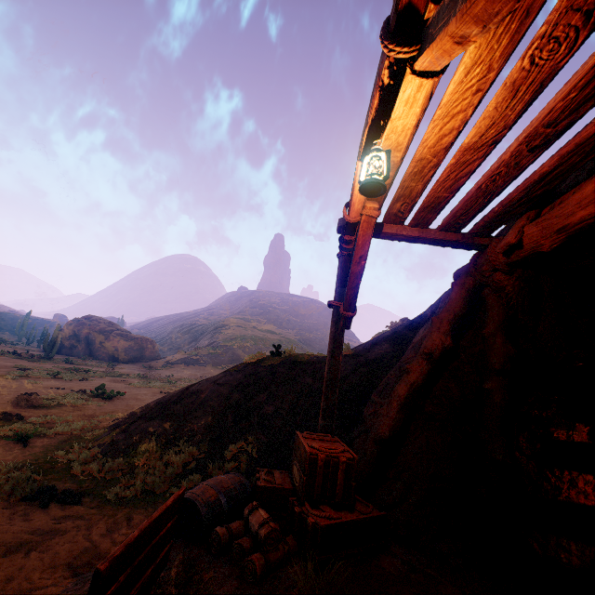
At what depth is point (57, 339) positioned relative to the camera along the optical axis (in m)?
24.6

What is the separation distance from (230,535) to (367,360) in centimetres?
508

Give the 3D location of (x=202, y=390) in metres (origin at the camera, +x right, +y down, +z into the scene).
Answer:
(-2.42, 2.37, 7.55)

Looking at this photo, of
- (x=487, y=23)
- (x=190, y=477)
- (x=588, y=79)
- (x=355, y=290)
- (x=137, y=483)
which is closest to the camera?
(x=487, y=23)

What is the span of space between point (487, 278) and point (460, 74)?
10.8 feet

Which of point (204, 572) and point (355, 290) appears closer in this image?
point (204, 572)

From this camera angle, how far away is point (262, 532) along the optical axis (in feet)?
10.5

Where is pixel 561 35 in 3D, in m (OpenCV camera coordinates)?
(1.78, -1.77, 2.01)

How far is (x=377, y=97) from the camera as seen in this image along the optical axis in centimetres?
229

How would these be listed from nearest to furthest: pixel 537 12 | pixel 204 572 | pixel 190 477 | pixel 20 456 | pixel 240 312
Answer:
pixel 537 12 → pixel 204 572 → pixel 190 477 → pixel 20 456 → pixel 240 312

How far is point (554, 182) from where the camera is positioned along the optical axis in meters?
3.27

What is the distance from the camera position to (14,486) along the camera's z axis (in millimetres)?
4645

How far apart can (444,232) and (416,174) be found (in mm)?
1510

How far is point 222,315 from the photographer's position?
3002 inches

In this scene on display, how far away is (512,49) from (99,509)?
6940 millimetres

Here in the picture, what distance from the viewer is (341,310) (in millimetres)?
4953

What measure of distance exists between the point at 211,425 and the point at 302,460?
3388mm

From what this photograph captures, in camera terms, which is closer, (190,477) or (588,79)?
(588,79)

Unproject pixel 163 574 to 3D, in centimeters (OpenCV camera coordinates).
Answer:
(-137, 283, 304)

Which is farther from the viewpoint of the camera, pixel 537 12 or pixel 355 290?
pixel 355 290

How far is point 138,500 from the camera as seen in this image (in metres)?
4.70

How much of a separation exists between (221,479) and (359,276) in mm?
3539

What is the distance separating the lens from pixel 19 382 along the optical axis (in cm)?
1342
